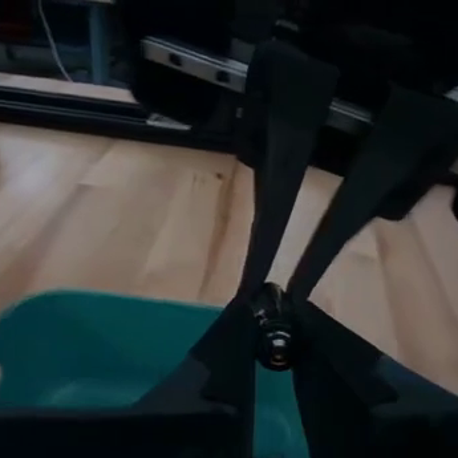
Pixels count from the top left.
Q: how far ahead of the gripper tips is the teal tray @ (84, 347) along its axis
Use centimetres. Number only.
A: 8.9
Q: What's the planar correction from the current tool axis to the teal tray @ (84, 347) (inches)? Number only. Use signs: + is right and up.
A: -3.3, -2.7
